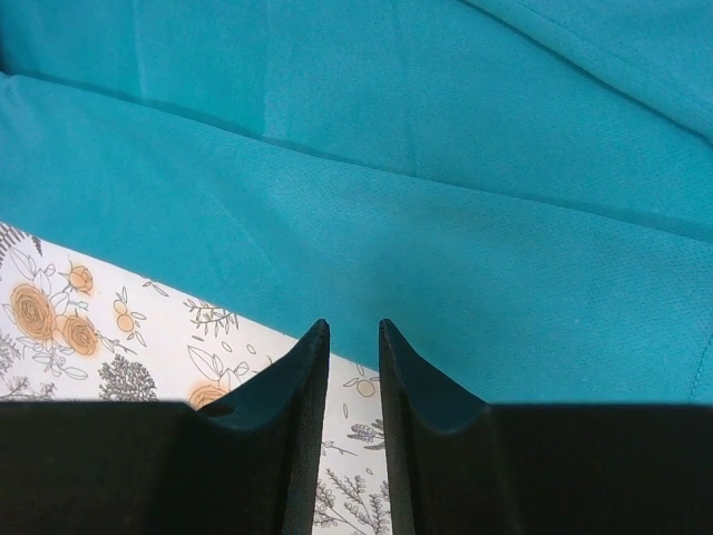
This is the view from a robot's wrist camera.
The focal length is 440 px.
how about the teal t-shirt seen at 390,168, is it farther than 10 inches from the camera Nope.
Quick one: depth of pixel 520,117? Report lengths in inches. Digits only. 6.3
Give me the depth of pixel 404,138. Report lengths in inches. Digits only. 6.9
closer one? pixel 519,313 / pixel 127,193 pixel 519,313
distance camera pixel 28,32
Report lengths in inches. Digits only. 8.8
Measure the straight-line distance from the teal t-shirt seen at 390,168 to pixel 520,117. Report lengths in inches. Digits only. 2.1
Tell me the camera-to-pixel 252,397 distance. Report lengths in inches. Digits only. 3.2
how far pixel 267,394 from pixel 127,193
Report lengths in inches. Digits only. 7.4
